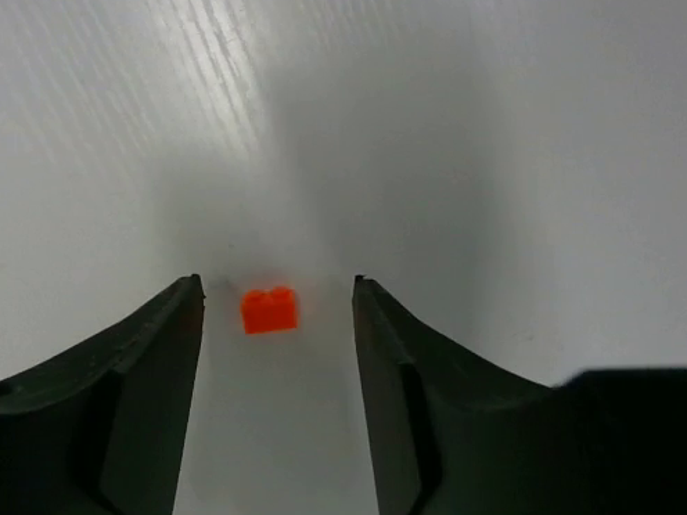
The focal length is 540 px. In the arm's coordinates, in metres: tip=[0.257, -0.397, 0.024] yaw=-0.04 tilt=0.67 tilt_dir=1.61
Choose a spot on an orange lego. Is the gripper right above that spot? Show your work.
Orange lego: at (269, 312)
Where the gripper would land: (280, 274)
Offset right in the picture ≈ -0.004 m
Offset up in the picture ≈ -0.011 m
Picture right, in the arm's axes = (cos(yaw), sin(yaw)) = (cos(-0.04), sin(-0.04)) = (0.999, -0.040)
Picture up, in the arm's axes = (-sin(yaw), cos(yaw)) = (0.040, 0.999)
Move = offset right · picture right + offset up · picture up = -0.004 · (0.999, -0.040) + (-0.011) · (0.040, 0.999) = (-0.004, -0.011) m
New position = tip + move = (0.257, -0.397) + (-0.004, -0.011) = (0.253, -0.408) m
Length of the move = √((-0.004)² + (-0.011)²) = 0.012 m
Lined up (within 0.02 m)? 0.012 < 0.02, so yes
